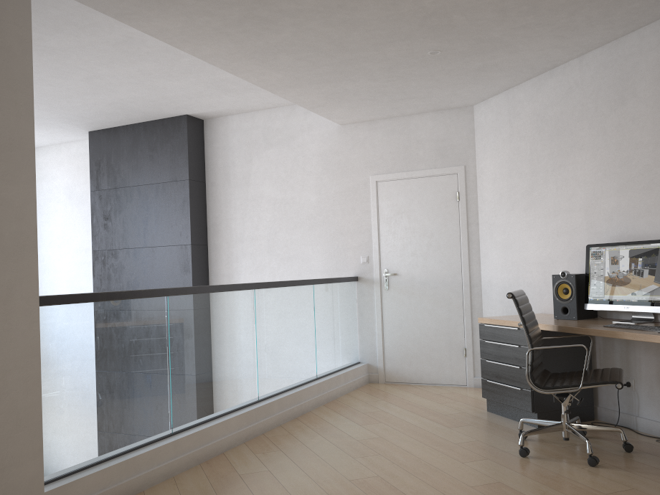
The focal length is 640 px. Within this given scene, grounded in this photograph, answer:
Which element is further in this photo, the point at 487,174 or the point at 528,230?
the point at 487,174

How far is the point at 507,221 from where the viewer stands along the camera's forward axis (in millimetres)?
5687

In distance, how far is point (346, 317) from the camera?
636 cm

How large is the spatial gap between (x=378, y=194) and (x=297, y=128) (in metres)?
1.21

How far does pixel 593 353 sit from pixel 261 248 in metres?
3.70

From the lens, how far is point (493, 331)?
16.1 feet

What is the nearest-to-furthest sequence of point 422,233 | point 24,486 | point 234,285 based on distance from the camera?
point 24,486 → point 234,285 → point 422,233

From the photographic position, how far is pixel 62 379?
313 cm

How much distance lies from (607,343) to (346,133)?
3364 mm

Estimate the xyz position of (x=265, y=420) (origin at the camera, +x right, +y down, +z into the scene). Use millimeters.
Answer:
(-477, 1267, 4647)

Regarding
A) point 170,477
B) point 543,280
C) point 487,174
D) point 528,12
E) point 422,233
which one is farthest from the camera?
point 422,233

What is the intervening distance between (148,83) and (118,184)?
1.97m

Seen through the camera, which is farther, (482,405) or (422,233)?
(422,233)

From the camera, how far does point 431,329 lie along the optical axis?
20.6 feet

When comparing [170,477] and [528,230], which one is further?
[528,230]

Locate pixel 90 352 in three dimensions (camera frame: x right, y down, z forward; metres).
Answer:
(-1.25, 0.55, 3.30)

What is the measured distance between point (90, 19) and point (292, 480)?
3394 millimetres

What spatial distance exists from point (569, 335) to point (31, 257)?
142 inches

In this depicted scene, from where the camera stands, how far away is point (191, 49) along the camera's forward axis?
4.30 meters

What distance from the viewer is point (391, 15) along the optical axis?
3.88 m

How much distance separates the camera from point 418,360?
6.33 m

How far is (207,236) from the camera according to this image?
292 inches

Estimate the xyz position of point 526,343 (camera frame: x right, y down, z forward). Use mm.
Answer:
(1392, 685, 4531)
